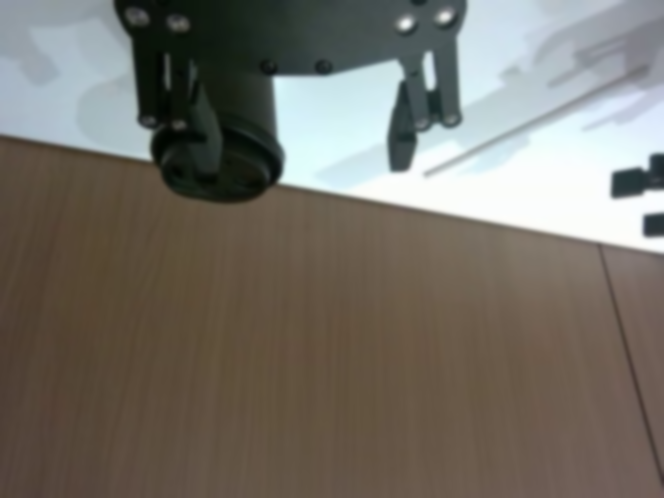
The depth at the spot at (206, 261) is 429 mm.
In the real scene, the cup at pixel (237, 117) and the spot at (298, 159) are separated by 192 mm, point to point.
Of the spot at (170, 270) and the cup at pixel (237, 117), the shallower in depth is the cup at pixel (237, 117).
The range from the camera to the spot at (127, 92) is 357 mm.
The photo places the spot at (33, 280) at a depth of 370 mm.
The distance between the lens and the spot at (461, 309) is 507 mm.
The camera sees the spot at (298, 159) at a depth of 440 mm.
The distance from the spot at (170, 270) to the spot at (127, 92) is 170 mm.
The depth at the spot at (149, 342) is 382 mm.
